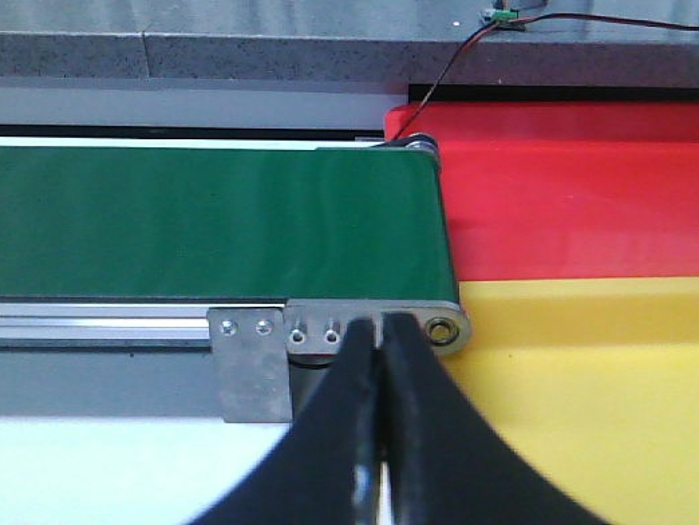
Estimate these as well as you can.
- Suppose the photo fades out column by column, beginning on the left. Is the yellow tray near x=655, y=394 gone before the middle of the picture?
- No.
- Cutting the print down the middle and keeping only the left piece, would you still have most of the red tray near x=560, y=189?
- No.
